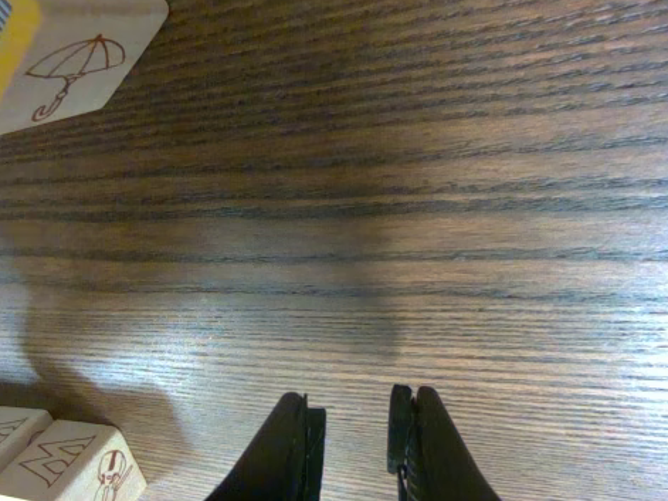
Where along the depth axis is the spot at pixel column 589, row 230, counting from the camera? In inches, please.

3.3 inches

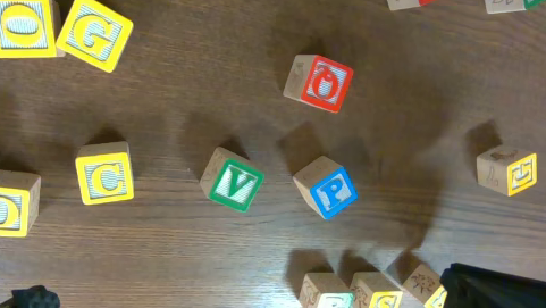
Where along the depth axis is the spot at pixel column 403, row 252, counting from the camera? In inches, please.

13.8 inches

